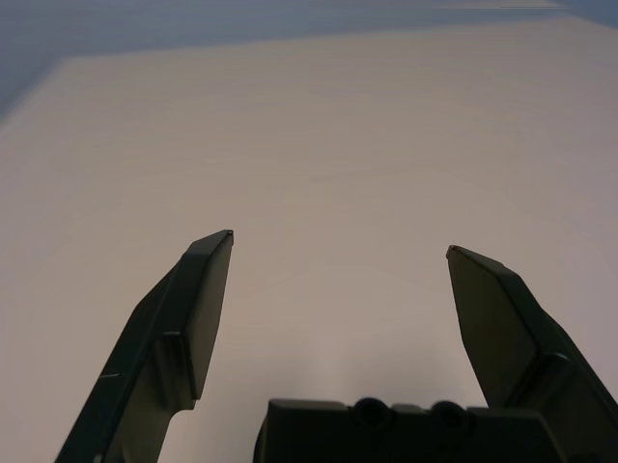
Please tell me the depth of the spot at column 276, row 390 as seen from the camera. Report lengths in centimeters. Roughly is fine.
21cm from the camera.
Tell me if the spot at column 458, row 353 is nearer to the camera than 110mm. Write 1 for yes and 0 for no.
0
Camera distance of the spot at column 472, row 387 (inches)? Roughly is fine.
I'd say 8in.
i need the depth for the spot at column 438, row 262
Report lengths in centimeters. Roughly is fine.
I'd estimate 26cm.
